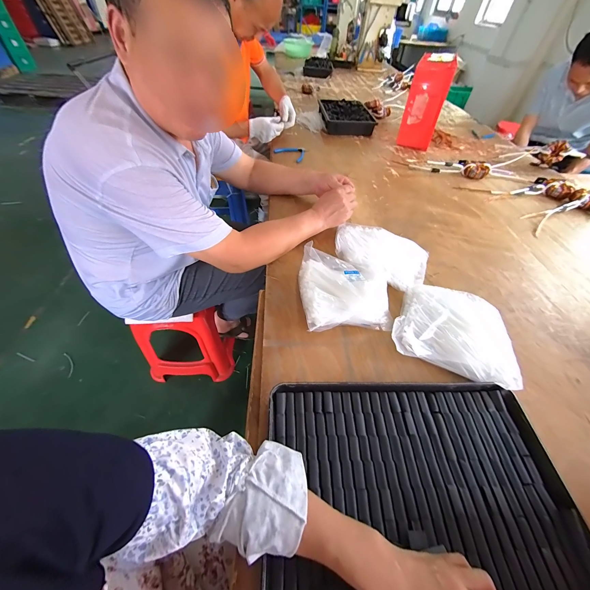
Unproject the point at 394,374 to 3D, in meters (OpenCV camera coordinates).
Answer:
(0.176, 0.141, 0.464)

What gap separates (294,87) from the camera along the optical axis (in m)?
1.78

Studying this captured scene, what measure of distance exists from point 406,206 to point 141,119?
73.9cm

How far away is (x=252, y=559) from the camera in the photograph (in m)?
0.27

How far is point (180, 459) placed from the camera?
0.27 meters

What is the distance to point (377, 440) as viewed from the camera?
14.86 inches

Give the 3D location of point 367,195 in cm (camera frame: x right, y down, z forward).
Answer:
(24.2, -33.4, 88.0)

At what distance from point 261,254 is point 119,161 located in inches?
11.69

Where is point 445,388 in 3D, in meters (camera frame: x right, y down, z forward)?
(0.242, 0.151, 0.423)

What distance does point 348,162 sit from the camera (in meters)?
1.07

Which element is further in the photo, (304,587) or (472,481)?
(472,481)

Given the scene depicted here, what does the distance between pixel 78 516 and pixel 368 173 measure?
3.638ft

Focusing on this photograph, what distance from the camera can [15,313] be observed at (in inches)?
53.38

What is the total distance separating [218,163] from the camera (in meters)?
0.77

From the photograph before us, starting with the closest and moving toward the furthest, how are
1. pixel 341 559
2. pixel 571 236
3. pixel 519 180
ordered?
pixel 341 559 → pixel 571 236 → pixel 519 180

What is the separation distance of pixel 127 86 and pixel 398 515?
2.548 feet

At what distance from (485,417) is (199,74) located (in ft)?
2.31

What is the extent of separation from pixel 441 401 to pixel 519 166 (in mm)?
1252

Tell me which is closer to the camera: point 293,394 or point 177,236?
point 293,394

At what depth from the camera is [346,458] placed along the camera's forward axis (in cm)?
36.2

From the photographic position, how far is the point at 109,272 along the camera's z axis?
2.115 ft

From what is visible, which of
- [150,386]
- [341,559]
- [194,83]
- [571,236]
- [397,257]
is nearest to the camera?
[341,559]

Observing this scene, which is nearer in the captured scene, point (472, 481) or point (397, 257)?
point (472, 481)
